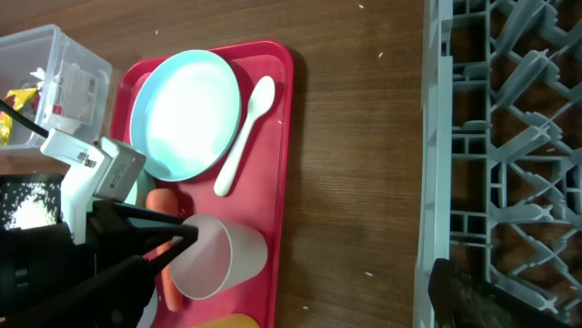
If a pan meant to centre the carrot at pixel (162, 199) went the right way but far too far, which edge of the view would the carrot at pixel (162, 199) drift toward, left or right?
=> right
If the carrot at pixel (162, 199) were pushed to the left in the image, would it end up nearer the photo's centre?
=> no
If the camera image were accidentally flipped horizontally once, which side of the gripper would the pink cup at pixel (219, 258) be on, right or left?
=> right
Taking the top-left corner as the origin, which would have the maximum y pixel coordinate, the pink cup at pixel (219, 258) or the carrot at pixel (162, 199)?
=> the pink cup
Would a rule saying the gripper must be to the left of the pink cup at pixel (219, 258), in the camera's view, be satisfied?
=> no
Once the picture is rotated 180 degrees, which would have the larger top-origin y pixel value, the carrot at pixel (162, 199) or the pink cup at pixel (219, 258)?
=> the carrot
